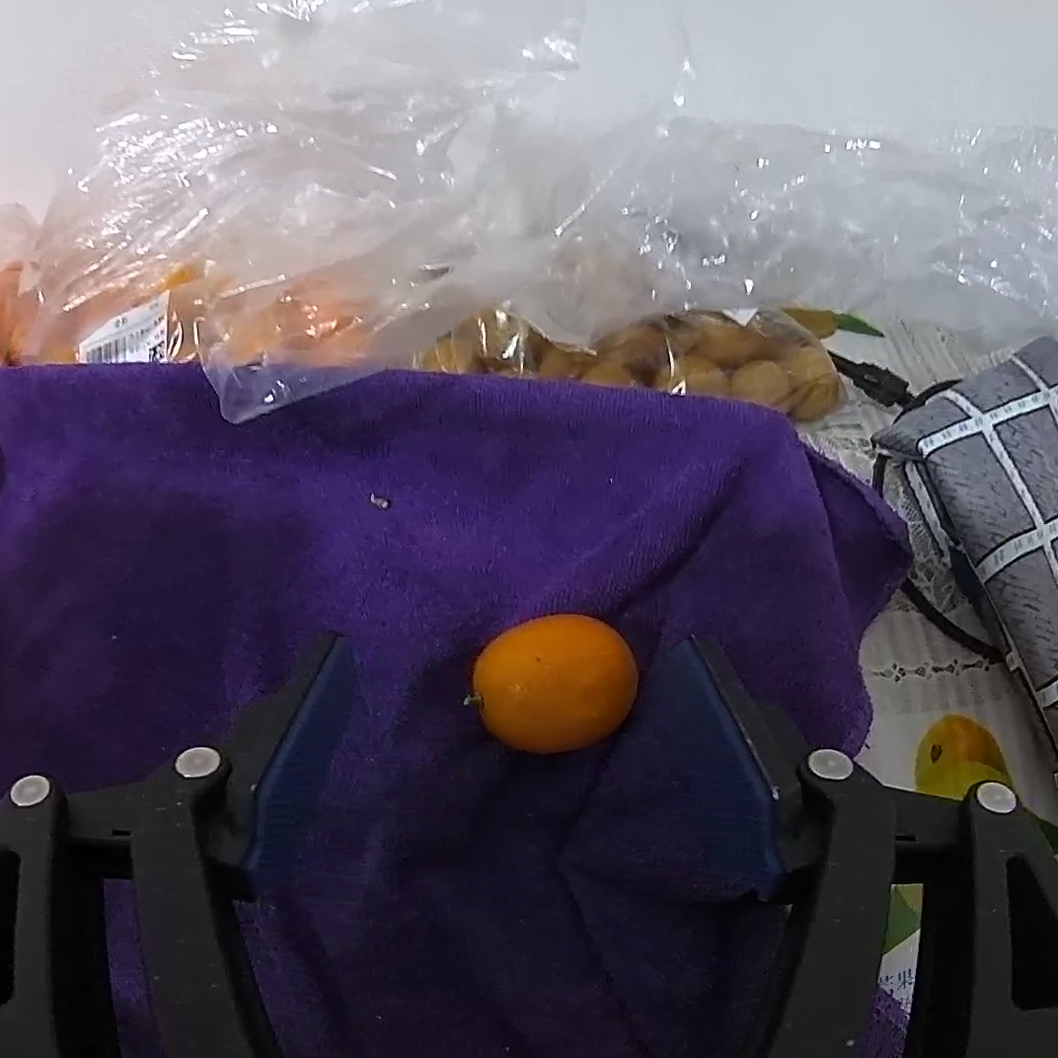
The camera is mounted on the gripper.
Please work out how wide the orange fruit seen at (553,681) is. 1.4 in
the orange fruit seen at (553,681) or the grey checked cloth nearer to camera the orange fruit
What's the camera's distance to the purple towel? 4.2 in
